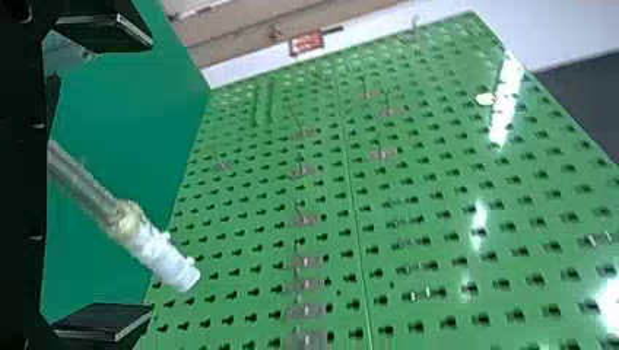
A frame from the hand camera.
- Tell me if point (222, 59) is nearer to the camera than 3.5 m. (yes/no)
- Yes.
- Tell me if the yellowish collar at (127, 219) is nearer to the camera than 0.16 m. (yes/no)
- No.
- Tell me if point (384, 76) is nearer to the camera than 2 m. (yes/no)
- Yes.
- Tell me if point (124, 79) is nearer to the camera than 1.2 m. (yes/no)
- Yes.
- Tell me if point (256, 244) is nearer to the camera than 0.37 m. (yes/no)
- No.
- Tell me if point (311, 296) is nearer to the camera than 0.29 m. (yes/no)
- No.
